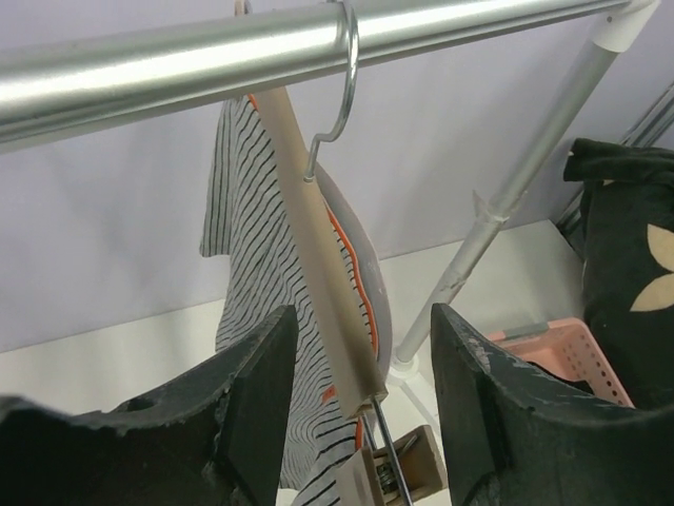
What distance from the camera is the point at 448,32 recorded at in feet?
0.483

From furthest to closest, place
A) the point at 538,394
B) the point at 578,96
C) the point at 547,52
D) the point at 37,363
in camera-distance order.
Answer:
1. the point at 37,363
2. the point at 547,52
3. the point at 578,96
4. the point at 538,394

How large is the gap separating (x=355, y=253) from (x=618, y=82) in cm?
64.0

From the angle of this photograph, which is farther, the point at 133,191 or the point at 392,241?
the point at 392,241

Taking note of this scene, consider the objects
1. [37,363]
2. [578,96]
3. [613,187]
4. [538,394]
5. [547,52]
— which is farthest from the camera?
[613,187]

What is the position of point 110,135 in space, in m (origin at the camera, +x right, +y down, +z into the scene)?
(-0.197, -0.103, 0.411)

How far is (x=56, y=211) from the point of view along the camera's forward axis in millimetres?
453

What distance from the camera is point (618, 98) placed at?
25.87 inches

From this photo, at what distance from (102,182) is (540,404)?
46.3cm

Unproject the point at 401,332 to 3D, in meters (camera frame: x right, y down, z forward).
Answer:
(0.101, 0.123, 0.698)

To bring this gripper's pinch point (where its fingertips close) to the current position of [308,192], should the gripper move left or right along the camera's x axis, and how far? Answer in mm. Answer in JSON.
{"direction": "left", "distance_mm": 21}

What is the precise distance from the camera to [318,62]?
0.121 metres

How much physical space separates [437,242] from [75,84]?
749mm

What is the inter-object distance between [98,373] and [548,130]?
1.901ft

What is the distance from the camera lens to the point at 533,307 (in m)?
0.772

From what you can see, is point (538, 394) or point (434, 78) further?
point (434, 78)

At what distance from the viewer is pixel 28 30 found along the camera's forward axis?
325 mm

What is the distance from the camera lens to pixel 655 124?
72.0 centimetres

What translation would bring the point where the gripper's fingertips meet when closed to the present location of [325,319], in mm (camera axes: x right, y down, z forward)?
(-13, 5, 19)

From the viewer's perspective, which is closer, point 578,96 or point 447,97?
point 578,96

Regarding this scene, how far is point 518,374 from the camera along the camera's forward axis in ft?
0.287

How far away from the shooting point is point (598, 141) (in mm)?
680

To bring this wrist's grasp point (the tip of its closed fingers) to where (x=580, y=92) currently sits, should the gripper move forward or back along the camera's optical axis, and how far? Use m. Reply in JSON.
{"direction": "forward", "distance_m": 0.125}

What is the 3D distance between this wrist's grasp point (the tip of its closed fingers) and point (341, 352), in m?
0.020

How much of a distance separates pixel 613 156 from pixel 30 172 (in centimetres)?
71.8

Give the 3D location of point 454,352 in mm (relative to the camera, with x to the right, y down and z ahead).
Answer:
(26, 22, 100)
